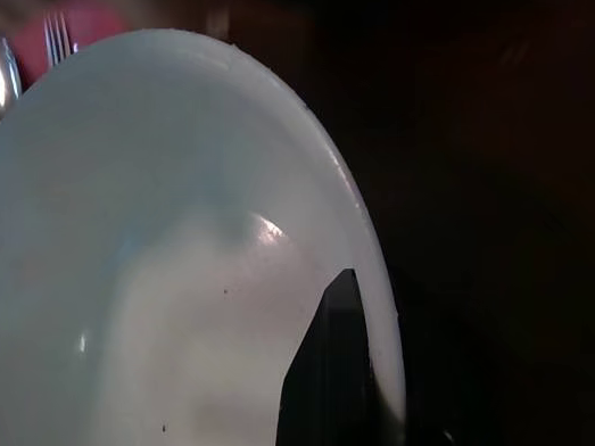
Is the spot at 10,311 more than 230 mm from where the picture was taken? True or false?
False.
In the actual world, the spot at 10,311 is how far from the spot at 120,92? [millimetres]
Roughly 86 mm.
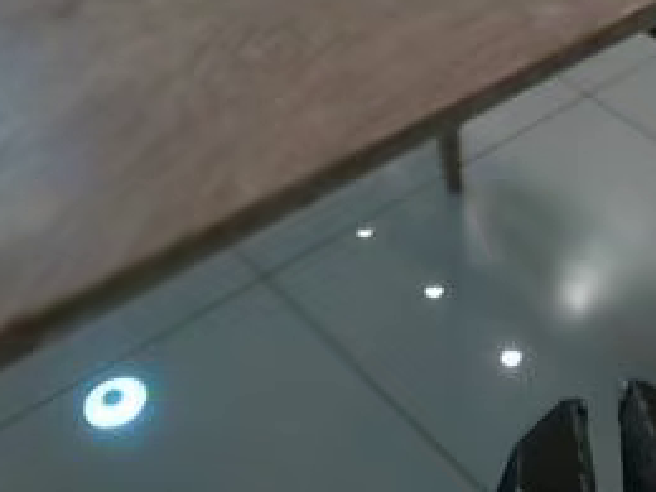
Is the spot at 374,102 more than 100 mm from where the picture was taken? True or false?
True.
In the actual world, the spot at 160,92 is how far from the spot at 18,46? [millimetres]
Roughly 54 mm.
